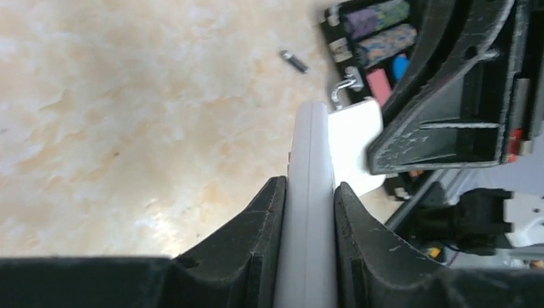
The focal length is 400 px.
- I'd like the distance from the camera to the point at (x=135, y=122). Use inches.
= 14
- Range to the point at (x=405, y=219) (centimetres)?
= 61
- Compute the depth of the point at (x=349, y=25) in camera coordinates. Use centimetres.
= 52
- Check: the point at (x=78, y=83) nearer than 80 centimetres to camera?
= yes
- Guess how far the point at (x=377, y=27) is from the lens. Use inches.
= 23
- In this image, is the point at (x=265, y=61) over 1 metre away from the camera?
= no
